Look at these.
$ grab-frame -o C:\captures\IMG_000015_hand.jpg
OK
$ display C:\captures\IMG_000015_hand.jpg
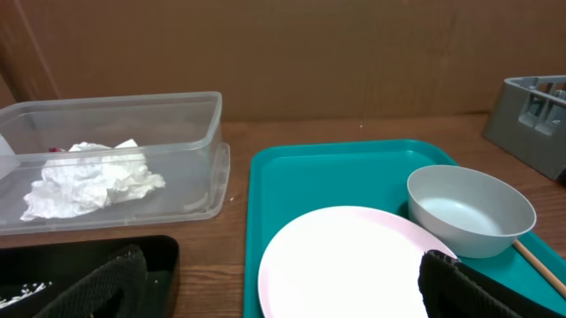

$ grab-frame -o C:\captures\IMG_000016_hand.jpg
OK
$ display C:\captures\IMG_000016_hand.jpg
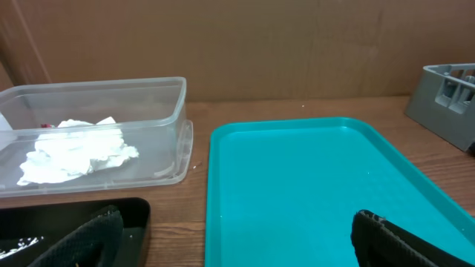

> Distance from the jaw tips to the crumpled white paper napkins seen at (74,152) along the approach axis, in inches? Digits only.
9
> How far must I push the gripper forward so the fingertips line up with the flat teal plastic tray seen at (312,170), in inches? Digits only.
9
